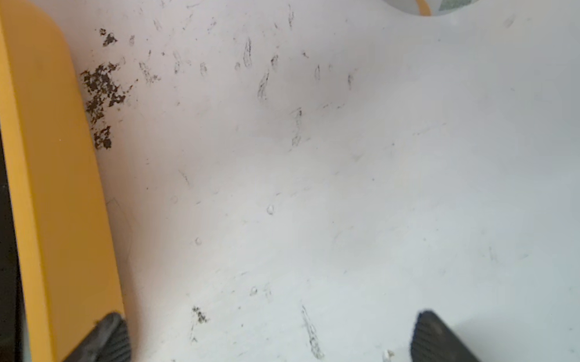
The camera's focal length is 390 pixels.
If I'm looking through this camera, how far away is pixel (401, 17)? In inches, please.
7.4 inches

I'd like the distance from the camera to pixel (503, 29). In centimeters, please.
17.9 centimeters

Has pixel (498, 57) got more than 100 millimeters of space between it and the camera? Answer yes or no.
Yes

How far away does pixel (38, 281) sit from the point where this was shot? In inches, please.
5.4 inches

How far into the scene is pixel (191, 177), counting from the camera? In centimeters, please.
20.4 centimeters

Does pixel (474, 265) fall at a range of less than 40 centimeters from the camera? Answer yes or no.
Yes

